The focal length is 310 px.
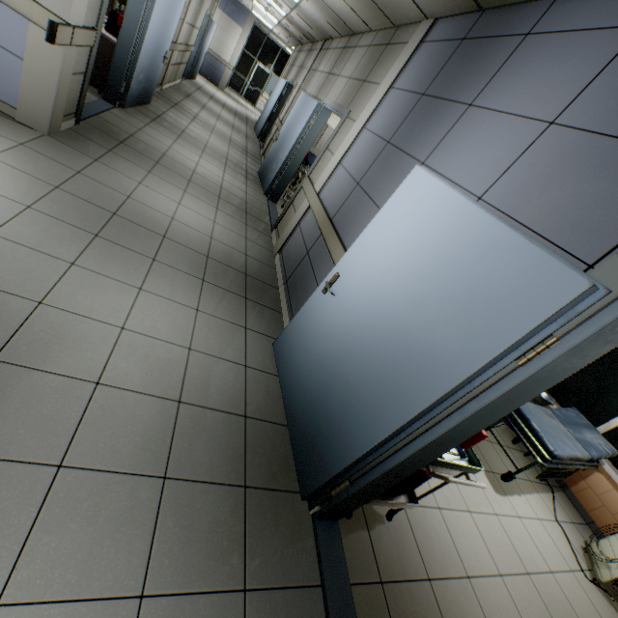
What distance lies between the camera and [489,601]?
2.46 meters

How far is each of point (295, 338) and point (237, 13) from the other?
1733 centimetres

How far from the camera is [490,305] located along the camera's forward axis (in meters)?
1.48

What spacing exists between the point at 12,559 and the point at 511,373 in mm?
2213

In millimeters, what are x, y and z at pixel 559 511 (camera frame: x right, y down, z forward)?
(3472, 2803, 4281)

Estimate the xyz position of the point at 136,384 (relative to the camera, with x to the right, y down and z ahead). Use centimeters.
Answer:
(-113, 50, 203)

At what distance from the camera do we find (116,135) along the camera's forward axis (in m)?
4.54

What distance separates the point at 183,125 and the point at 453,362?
7900 mm

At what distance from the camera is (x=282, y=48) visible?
17.1 metres

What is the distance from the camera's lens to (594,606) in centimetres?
321

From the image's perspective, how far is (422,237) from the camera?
1.96 meters

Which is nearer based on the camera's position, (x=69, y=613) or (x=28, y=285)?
(x=69, y=613)

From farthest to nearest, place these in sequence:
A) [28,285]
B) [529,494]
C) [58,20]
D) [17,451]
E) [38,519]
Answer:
[529,494], [58,20], [28,285], [17,451], [38,519]

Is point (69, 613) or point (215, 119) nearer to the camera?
point (69, 613)

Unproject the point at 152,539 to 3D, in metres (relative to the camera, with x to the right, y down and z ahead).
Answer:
(-0.77, 1.13, 1.52)

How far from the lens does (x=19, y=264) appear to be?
7.07ft

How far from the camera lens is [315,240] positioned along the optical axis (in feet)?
12.4

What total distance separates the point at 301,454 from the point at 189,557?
2.95ft

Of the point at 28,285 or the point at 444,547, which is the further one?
the point at 444,547

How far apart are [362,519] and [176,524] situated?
137 centimetres

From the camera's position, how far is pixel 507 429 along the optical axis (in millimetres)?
5336

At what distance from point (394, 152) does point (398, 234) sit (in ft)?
4.35

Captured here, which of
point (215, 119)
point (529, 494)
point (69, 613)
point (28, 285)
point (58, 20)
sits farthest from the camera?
point (215, 119)
